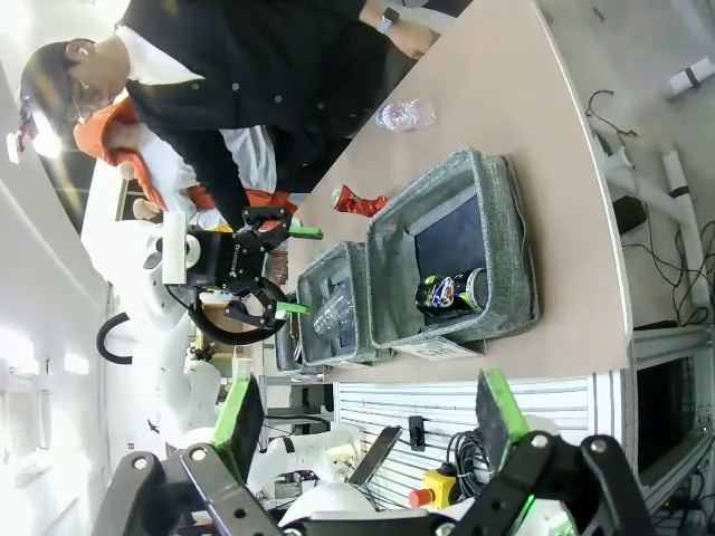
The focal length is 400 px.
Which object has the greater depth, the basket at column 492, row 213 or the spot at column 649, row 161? The spot at column 649, row 161.
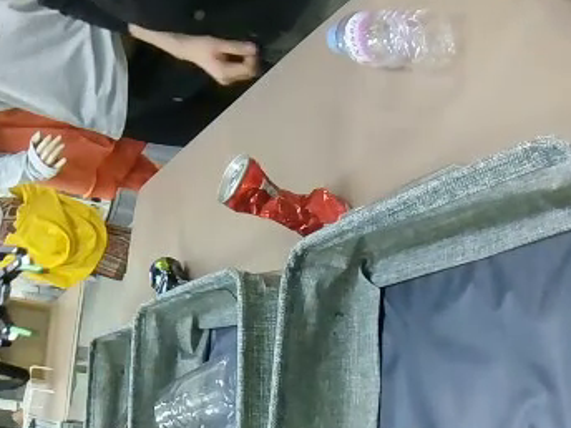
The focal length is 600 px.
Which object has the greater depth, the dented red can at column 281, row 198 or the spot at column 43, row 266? The spot at column 43, row 266.
